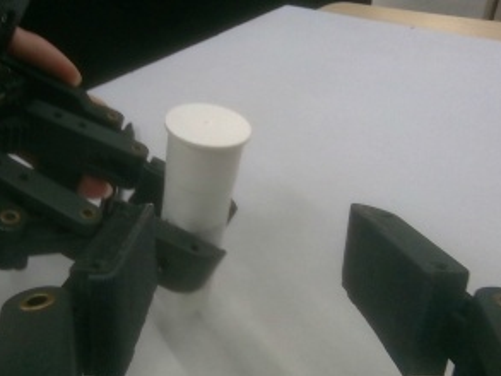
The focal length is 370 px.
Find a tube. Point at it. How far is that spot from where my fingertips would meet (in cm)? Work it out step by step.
Where the fingertips would meet: at (248, 226), depth ≈ 11.2 cm
Tube: at (202, 171), depth ≈ 11.9 cm
Forward = object depth − fingertip depth = 11.9 − 11.2 = 0.7 cm
Right of the fingertips ≈ -1.4 cm
Down from the fingertips ≈ -1.7 cm
Distance = √(forward² + right² + down²) = √(0.7² + (-1.4)² + (-1.7)²) = 2.3 cm
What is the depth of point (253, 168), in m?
0.263
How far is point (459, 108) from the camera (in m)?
0.268
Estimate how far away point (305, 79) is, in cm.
34.7
